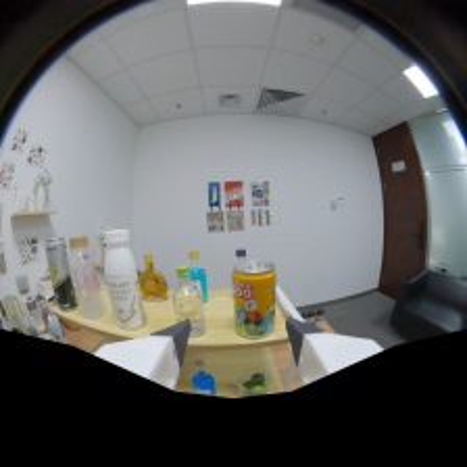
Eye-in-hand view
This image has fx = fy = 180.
How about the printed label, does it exceed 82 millimetres across?
a) No b) Yes
a
Which is nearer to us in this shot, the blue bottle at [197, 278] or the white bottle at [124, 280]?
a) the blue bottle b) the white bottle
b
